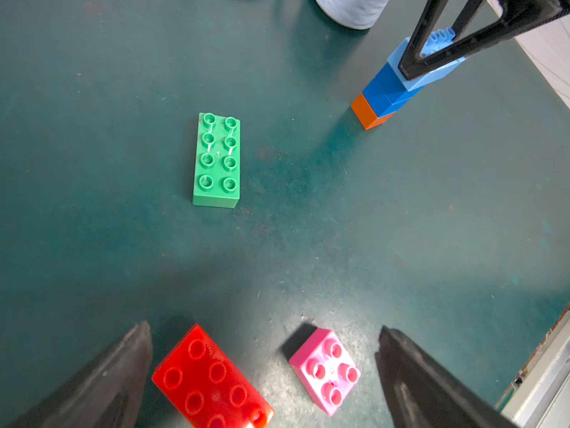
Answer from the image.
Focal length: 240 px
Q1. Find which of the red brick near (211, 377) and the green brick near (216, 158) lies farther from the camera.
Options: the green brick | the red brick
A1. the green brick

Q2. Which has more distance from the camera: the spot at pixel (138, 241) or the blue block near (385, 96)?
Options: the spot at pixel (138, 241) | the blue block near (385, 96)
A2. the blue block near (385, 96)

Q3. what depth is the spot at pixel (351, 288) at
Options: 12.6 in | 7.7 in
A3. 7.7 in

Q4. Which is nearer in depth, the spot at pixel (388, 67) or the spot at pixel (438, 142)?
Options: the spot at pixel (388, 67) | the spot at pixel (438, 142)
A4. the spot at pixel (388, 67)

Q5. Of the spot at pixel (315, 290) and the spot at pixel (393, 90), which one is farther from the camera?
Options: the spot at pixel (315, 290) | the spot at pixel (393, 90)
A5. the spot at pixel (393, 90)

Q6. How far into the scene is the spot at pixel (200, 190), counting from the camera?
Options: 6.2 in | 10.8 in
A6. 6.2 in

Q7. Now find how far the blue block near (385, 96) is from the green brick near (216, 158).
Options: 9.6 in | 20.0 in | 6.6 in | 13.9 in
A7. 6.6 in

